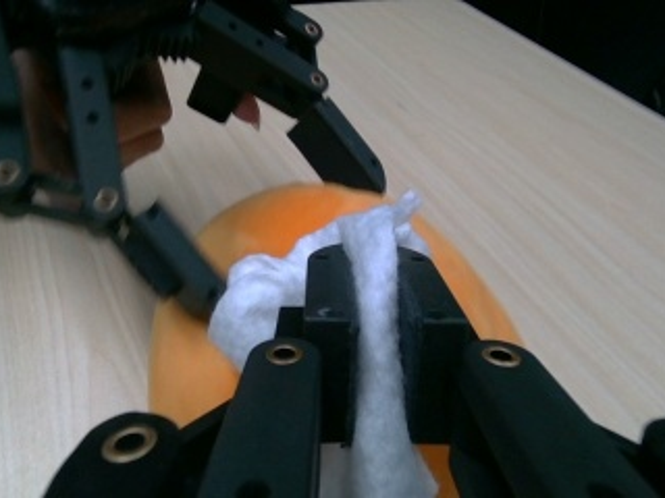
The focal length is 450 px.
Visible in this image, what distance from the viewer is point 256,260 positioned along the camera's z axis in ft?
0.331

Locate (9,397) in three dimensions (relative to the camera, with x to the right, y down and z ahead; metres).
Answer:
(-0.132, 0.061, 0.179)

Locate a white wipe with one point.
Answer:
[368, 274]

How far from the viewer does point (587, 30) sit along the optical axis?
4.727 ft

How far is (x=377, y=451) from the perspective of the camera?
0.075 meters

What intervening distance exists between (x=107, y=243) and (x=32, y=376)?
7.9cm

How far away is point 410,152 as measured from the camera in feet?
1.132

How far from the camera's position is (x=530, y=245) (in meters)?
0.291

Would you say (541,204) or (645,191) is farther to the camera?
(645,191)

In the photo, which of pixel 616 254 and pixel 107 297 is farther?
pixel 616 254

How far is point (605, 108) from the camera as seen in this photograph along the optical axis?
44.9 centimetres

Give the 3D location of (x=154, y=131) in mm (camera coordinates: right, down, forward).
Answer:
(-75, -50, 188)

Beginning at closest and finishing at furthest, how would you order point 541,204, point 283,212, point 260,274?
point 260,274
point 283,212
point 541,204

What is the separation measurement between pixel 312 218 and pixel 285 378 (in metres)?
0.062

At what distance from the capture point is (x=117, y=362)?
19.6 cm

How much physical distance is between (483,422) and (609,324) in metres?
0.239

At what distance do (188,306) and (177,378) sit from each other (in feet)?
0.060

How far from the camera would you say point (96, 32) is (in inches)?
4.91
